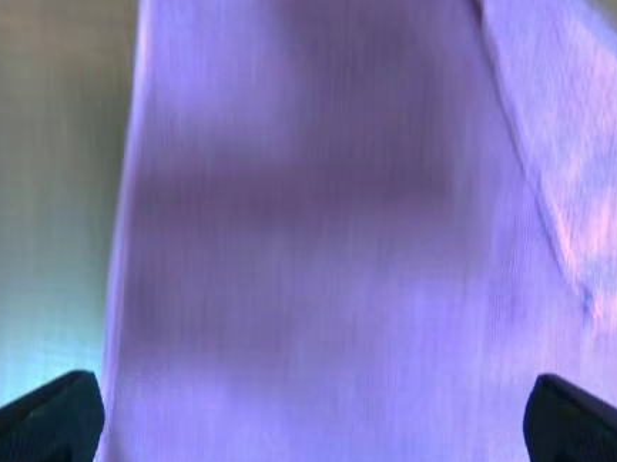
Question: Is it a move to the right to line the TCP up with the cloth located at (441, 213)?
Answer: Yes.

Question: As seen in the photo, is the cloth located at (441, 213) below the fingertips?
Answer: No.

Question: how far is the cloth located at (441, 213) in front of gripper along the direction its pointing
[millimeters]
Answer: 96 mm.

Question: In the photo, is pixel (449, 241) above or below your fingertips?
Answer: Above.

